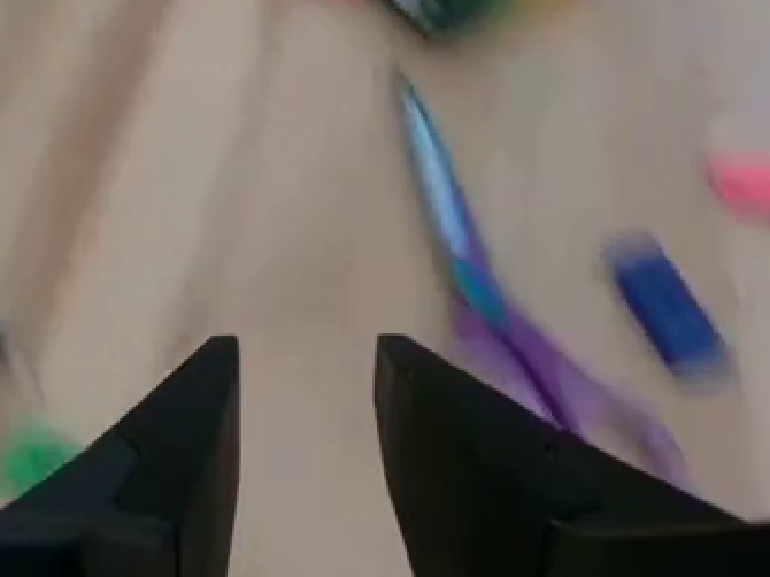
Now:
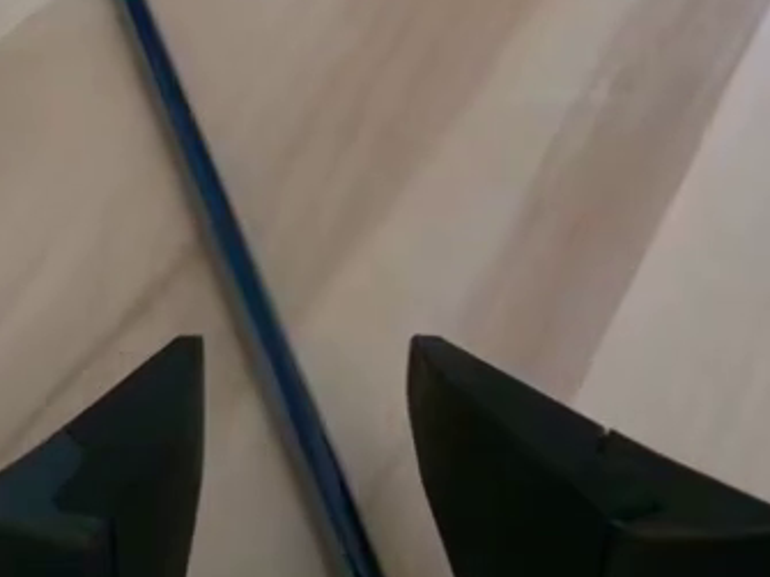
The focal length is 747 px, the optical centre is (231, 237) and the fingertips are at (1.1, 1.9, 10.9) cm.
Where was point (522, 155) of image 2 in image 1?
[49, 122]
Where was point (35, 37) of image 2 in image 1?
out of view
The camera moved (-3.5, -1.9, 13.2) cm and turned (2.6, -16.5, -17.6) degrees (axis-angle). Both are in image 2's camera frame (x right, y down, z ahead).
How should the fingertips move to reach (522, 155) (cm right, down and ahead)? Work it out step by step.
In image 1: (49, 122)
Lens distortion: small
Without the rotation = (49, 122) rotated by (-2.6, 16.5, 17.6) degrees = (302, 142)
Shift in x = 302 - 522 = -220 px
Pixels from centre = 302 - 231 = 71 px
Depth = (focal length * move right - pixels from centre * move ahead) / shift = (747 * (-3.5) - 71 * 13.2) / (-220) = (-2614.5 - 937.2) / (-220) = -3551.7 / (-220) = 16.1 cm
Right of the camera = (x - centre x) * depth / focal length = (522 - 231) * 16.1 / 747 = 6.3 cm
Down from the camera = (y - centre y) * depth / focal length = (155 - 237) * 16.1 / 747 = -1.8 cm
From the fingertips = (right, down, depth) - fingertips = (6.3, -1.8, 16.1) - (1.1, 1.9, 10.9) = (5.2, -3.7, 5.2) cm
Would the fingertips close on that exact spot? no
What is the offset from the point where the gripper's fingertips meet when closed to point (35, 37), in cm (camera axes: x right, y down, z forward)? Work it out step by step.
In image 1: out of view, so can't triangulate
Estimated depth ~ 16.9 cm
Right of the camera = (x - centre x) * depth / focal length = (35 - 231) * 16.9 / 747 = -4.4 cm
Down from the camera = (y - centre y) * depth / focal length = (37 - 237) * 16.9 / 747 = -4.5 cm
From the fingertips = (right, down, depth) - fingertips = (-4.4, -4.5, 16.9) - (1.1, 1.9, 10.9) = (-5.5, -6.4, 6.0) cm
Would the fingertips close on that exact spot? no
